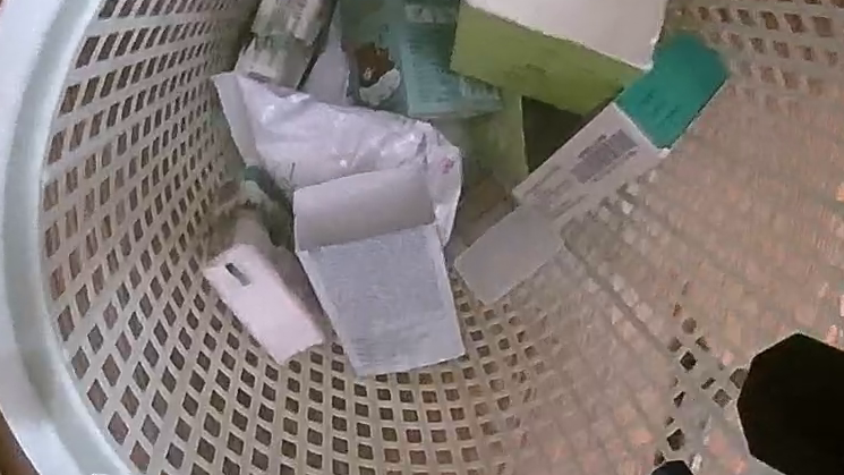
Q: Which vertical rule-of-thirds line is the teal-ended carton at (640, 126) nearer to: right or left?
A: right
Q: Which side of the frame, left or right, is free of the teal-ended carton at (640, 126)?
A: left
